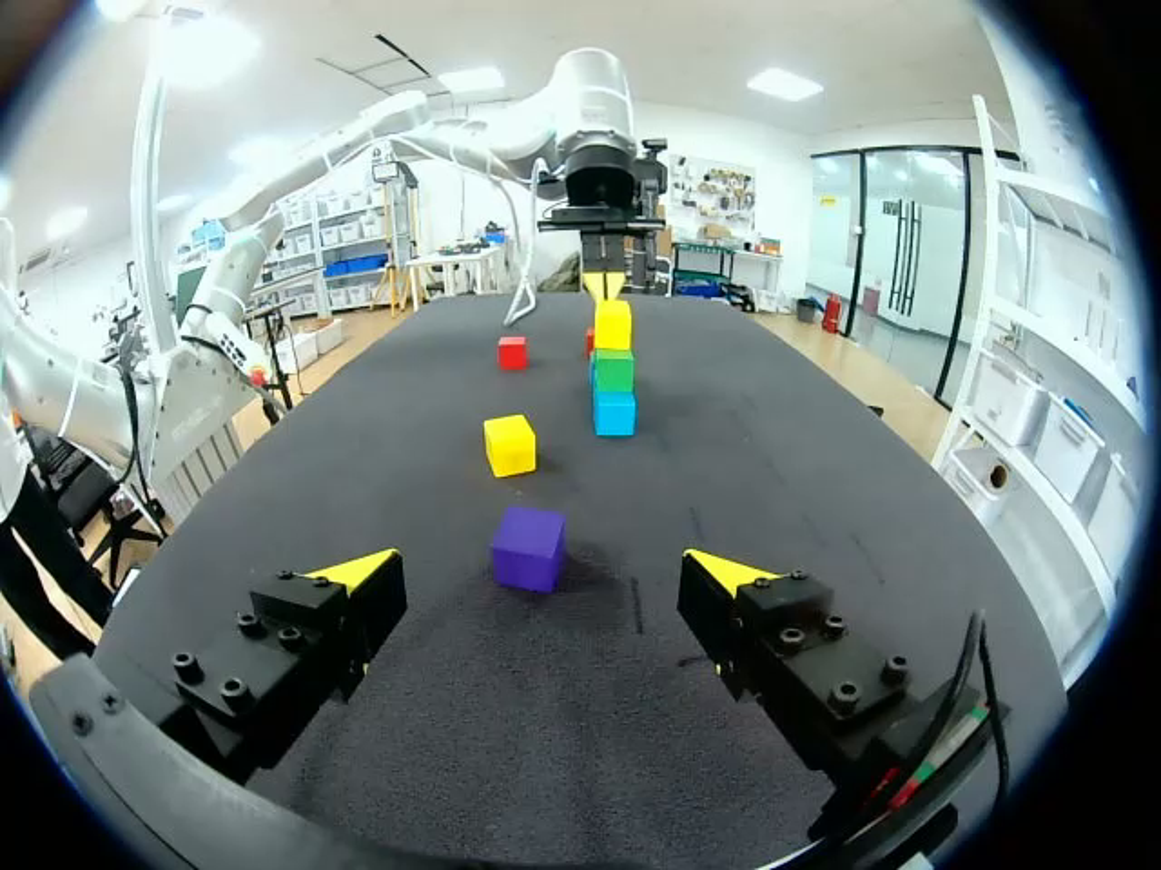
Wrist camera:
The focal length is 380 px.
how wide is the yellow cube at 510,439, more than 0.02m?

Yes.

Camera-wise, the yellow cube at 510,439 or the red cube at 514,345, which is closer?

yellow cube

